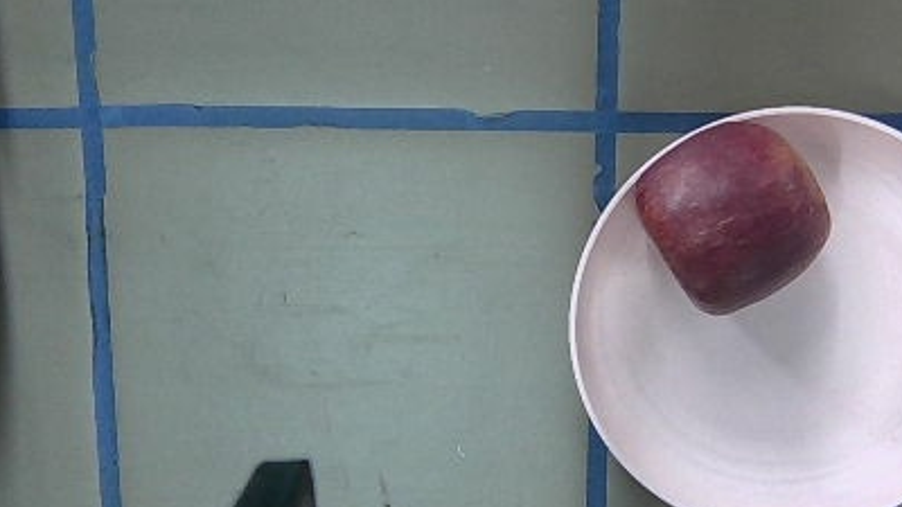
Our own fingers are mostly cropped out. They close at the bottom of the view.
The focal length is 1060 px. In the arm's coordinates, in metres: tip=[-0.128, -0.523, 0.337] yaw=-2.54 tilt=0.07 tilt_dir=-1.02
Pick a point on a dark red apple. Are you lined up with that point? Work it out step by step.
Dark red apple: pixel (729, 206)
Spot straight below the gripper: (595, 223)
Gap right in the picture: about 0.052 m
Gap up in the picture: about 0.013 m
Picture right, in the arm's axes = (cos(yaw), sin(yaw)) = (cos(-2.54), sin(-2.54)) = (-0.824, -0.566)
Picture up, in the arm's axes = (-sin(yaw), cos(yaw)) = (0.566, -0.824)
Move = gap right * picture right + gap up * picture up = 0.052 * (-0.824, -0.566) + 0.013 * (0.566, -0.824) = (-0.035, -0.040) m
New position = tip + move = (-0.128, -0.523) + (-0.035, -0.040) = (-0.163, -0.563) m
Distance to move = sqrt((-0.035)^2 + (-0.040)^2) = 0.053 m
Lined up (within 0.02 m)? 0.053 >= 0.02, so no
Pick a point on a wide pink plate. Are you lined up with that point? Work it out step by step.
Wide pink plate: pixel (799, 413)
Spot straight below the gripper: (595, 223)
Gap right in the picture: about 0.096 m
Gap up in the picture: about -0.096 m
Picture right, in the arm's axes = (cos(yaw), sin(yaw)) = (cos(-2.54), sin(-2.54)) = (-0.824, -0.566)
Picture up, in the arm's axes = (-sin(yaw), cos(yaw)) = (0.566, -0.824)
Move = gap right * picture right + gap up * picture up = 0.096 * (-0.824, -0.566) + (-0.096) * (0.566, -0.824) = (-0.133, 0.025) m
New position = tip + move = (-0.128, -0.523) + (-0.133, 0.025) = (-0.261, -0.498) m
Distance to move = sqrt((-0.133)^2 + 0.025^2) = 0.135 m
Lined up (within 0.02 m)? 0.135 >= 0.02, so no
